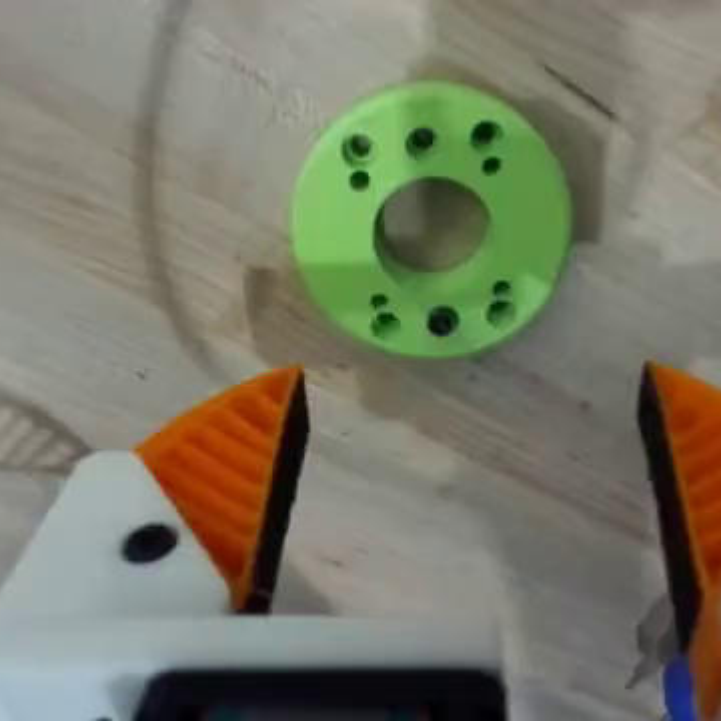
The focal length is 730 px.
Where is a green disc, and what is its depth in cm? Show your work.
Position in the image: (429, 131)
Opposite edges: (293, 220), (569, 220)
Size in the image = 569 − 293 = 276 px
Actual size ≈ 8.5 cm
Distance = focal length × actual size / size in the image = 730 × 8.5 / 276 = 22.5 cm
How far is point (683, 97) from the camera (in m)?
0.233
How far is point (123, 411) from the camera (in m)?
0.274
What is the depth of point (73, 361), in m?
0.264
